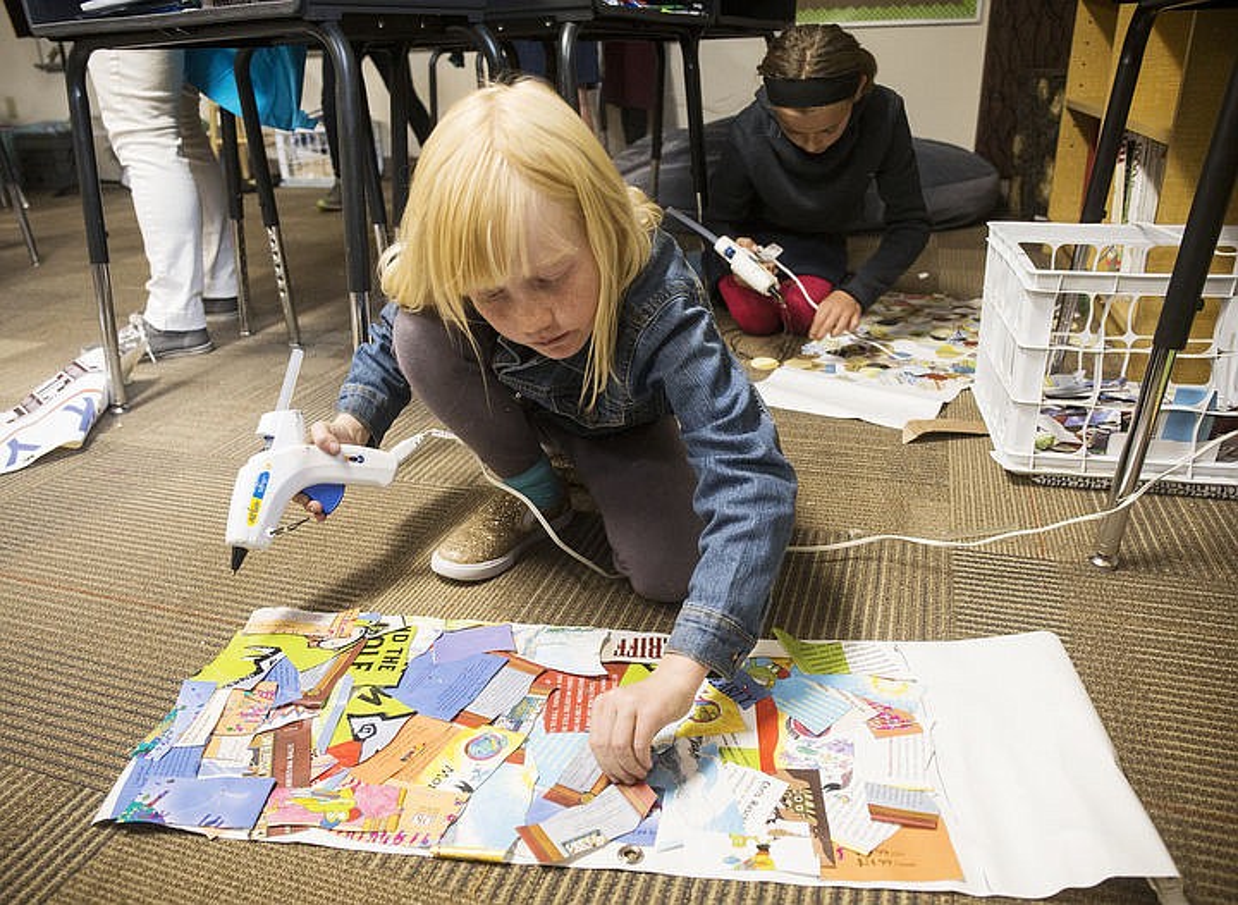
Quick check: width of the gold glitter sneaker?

To grasp the gold glitter sneaker, the gripper must open about 62 millimeters.

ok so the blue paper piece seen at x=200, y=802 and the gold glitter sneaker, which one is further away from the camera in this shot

Out of the blue paper piece seen at x=200, y=802 and the gold glitter sneaker, the one further from the camera is the gold glitter sneaker.

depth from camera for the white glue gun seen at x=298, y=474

The white glue gun seen at x=298, y=474 has a depth from the camera of 996 millimeters.

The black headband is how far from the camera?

The black headband lies at roughly 1543 millimeters from the camera.

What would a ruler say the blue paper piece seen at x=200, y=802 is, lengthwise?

The overall length of the blue paper piece seen at x=200, y=802 works out to 106 millimeters.

